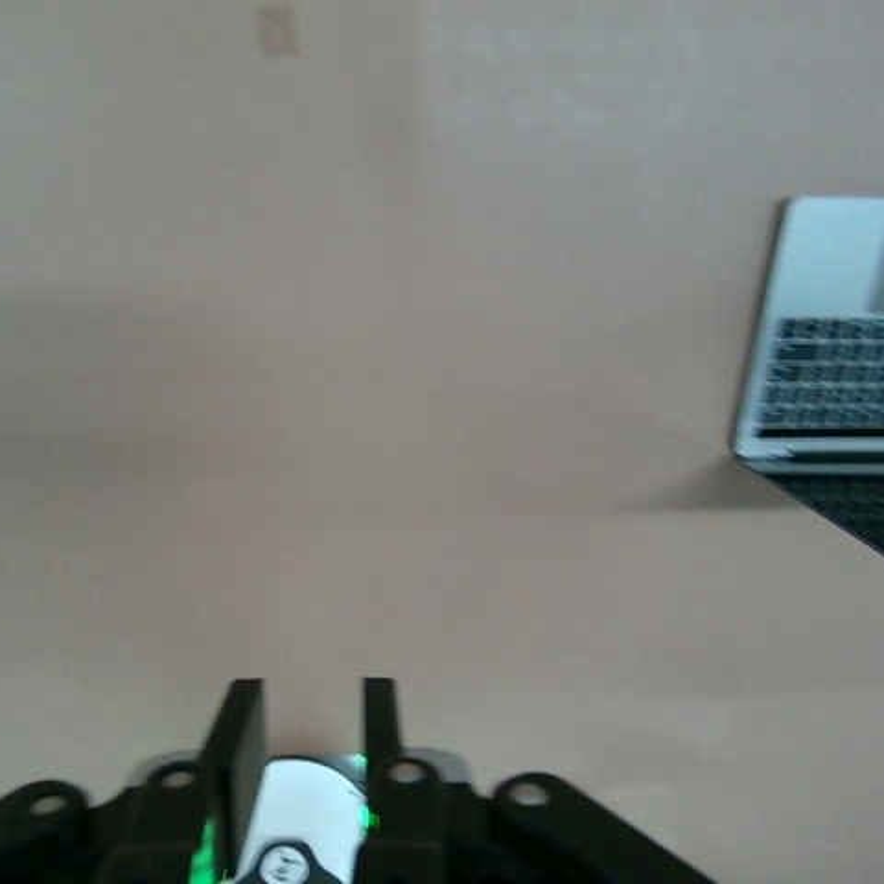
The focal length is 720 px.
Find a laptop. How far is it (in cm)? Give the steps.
Pixel: (860, 378)
Opposite edges: (837, 197), (837, 523)
Span in pixels = 523 − 197 = 326 px
Physical span ≈ 24.7 cm
Depth = focal length × physical span / span in pixels = 720 × 24.7 / 326 = 54.6 cm
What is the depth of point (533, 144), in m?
0.513
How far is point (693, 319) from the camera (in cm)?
56.7
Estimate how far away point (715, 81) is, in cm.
50.4
